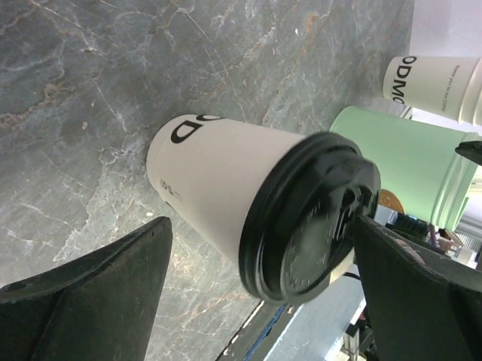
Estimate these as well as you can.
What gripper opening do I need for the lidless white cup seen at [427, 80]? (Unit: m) ~0.068 metres
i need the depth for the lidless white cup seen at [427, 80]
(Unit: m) ~0.426 metres
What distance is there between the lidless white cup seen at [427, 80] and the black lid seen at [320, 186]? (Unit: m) ~0.377 metres
